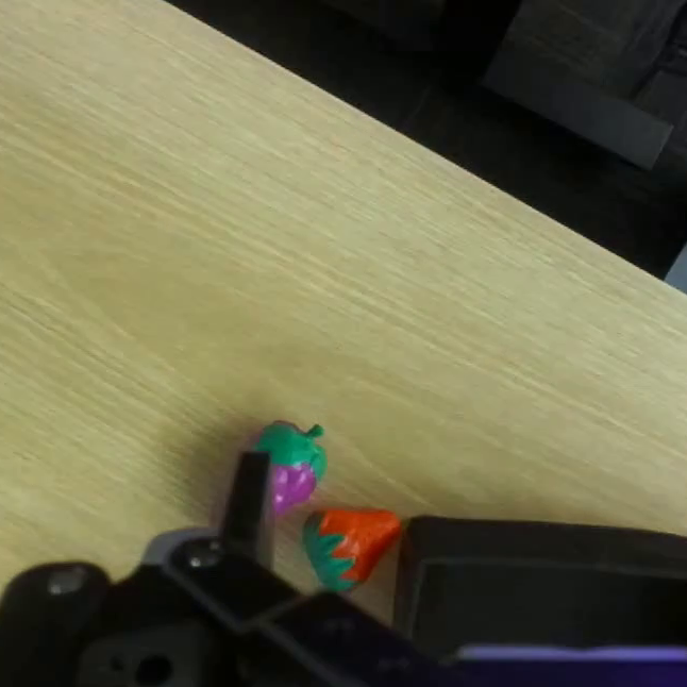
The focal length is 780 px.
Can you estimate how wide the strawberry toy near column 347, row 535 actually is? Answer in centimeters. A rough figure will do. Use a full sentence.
The breadth of the strawberry toy near column 347, row 535 is about 4 centimeters.
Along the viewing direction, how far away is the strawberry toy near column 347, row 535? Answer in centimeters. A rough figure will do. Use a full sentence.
The strawberry toy near column 347, row 535 lies at roughly 39 centimeters from the camera.
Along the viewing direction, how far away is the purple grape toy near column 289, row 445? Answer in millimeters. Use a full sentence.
The camera is separated from the purple grape toy near column 289, row 445 by 384 millimeters.
